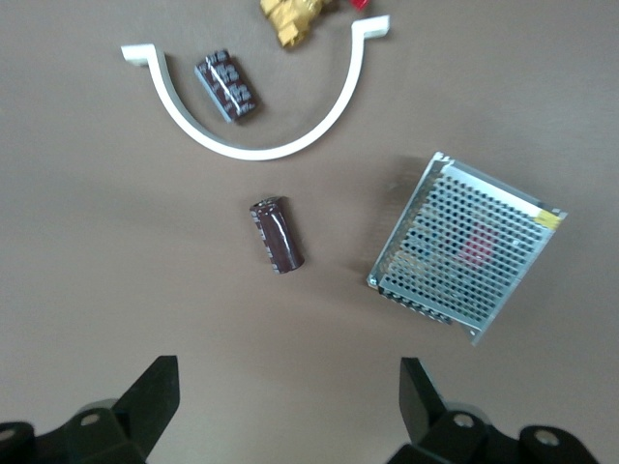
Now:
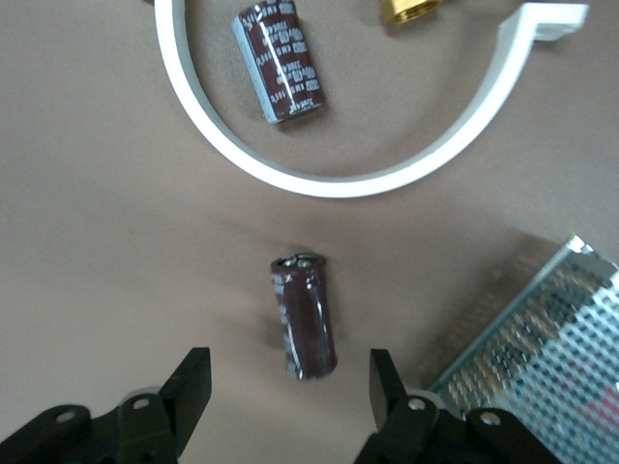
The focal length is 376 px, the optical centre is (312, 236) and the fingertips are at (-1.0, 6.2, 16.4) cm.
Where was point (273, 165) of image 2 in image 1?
[238, 147]
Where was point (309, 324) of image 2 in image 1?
[278, 237]
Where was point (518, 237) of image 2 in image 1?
[401, 159]
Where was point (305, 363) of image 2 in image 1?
[280, 263]
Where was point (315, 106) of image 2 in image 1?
[252, 107]
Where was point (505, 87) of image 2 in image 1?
[356, 71]
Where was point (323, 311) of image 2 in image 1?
[286, 228]
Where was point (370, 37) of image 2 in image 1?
[278, 57]
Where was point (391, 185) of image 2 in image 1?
[308, 141]
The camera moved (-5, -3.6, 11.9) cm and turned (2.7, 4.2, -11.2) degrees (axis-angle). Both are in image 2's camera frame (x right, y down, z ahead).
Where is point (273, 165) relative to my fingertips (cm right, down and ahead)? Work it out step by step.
Match in image 1: (238, 147)
Lens distortion: small
Corrected for the turn = (238, 147) rotated by (-2.7, -4.2, 11.2) degrees = (227, 149)
Disparity in x = 227 - 273 = -46 px
Pixels from centre = 227 - 312 = -85 px
Depth = (focal length × move right - pixels from centre × move ahead) / disparity = (376 × (-5) - (-85) × 11.9) / (-46) = (-1880 - (-1011.5)) / (-46) = -868.5 / (-46) = 18.9 cm
Right of the camera = (x - centre x) × depth / focal length = (273 - 312) × 18.9 / 376 = -2.0 cm
Down from the camera = (y - centre y) × depth / focal length = (165 - 236) × 18.9 / 376 = -3.6 cm
Offset = (right, down, depth) - fingertips = (-2.0, -3.6, 18.9) - (-1.0, 6.2, 16.4) = (-1.0, -9.8, 2.5) cm
Would the fingertips close on that exact spot? no
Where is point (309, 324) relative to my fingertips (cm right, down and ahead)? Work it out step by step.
Match in image 1: (278, 237)
Lens distortion: small
Corrected for the turn = (278, 237) rotated by (-2.7, -4.2, 11.2) degrees = (249, 245)
Disparity in y = 245 - 324 = -79 px
Pixels from centre = 245 - 236 = 9 px
Depth = (focal length × move down - pixels from centre × move ahead) / disparity = (376 × (-3.6) - 9 × 11.9) / (-79) = (-1353.6 - 107.1) / (-79) = -1460.7 / (-79) = 18.5 cm
Right of the camera = (x - centre x) × depth / focal length = (309 - 312) × 18.5 / 376 = -0.1 cm
Down from the camera = (y - centre y) × depth / focal length = (324 - 236) × 18.5 / 376 = 4.3 cm
Offset = (right, down, depth) - fingertips = (-0.1, 4.3, 18.5) - (-1.0, 6.2, 16.4) = (0.9, -1.9, 2.1) cm
Would the fingertips close on that exact spot? no
